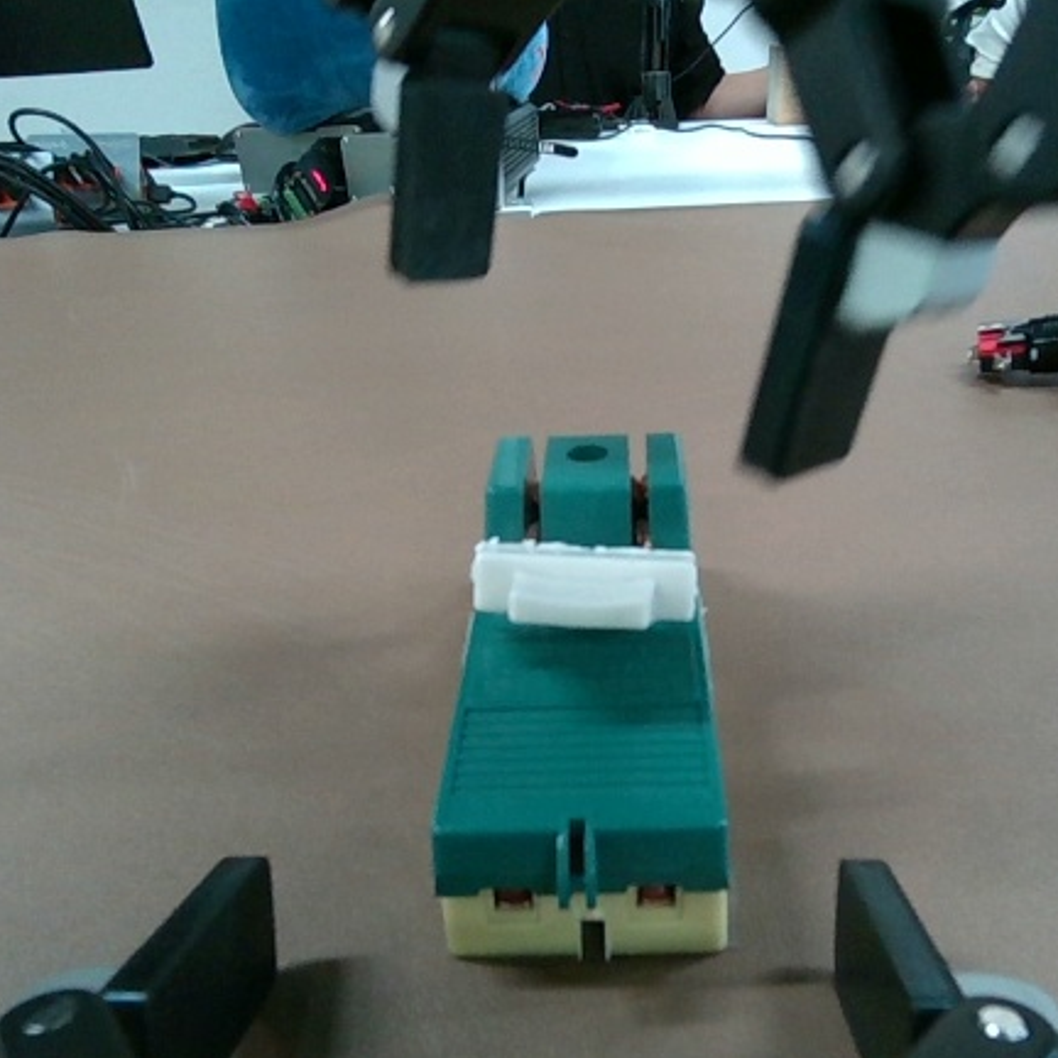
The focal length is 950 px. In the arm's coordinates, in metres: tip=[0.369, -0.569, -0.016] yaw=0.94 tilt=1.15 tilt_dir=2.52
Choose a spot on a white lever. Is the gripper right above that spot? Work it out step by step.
White lever: pixel (584, 586)
Going straight down, the gripper lands at: (553, 913)
Gap right in the image ≈ 0.008 m
Gap up in the image ≈ 0.019 m
Image right, in the arm's axes = (cos(yaw), sin(yaw)) = (cos(0.94), sin(0.94)) = (0.590, 0.808)
Image up, in the arm's axes = (-sin(yaw), cos(yaw)) = (-0.808, 0.590)
Move = gap right * image right + gap up * image up = 0.008 * (0.590, 0.808) + 0.019 * (-0.808, 0.590) = (-0.011, 0.018) m
New position = tip + move = (0.369, -0.569) + (-0.011, 0.018) = (0.358, -0.551) m
Distance to move = sqrt((-0.011)^2 + 0.018^2) = 0.021 m
Lined up (within 0.02 m)? 0.021 >= 0.02, so no
